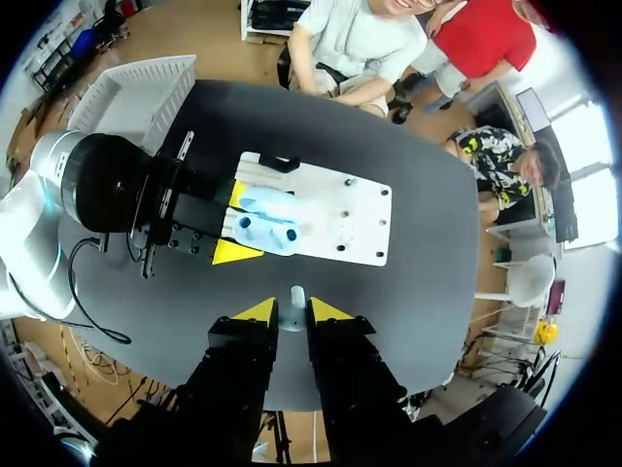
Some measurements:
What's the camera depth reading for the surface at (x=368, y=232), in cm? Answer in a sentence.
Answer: The depth is 36.4 centimetres.
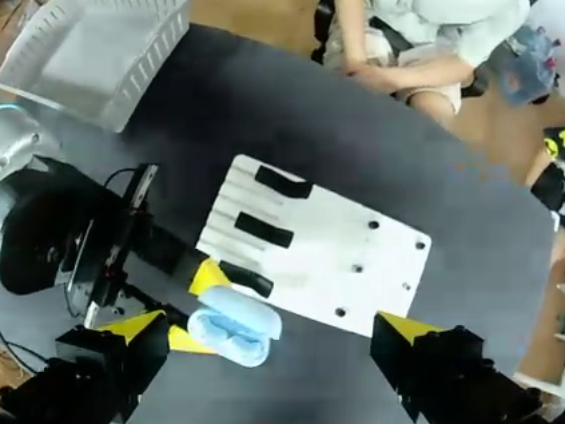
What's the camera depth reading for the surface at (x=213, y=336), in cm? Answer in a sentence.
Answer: The depth is 14.4 centimetres.
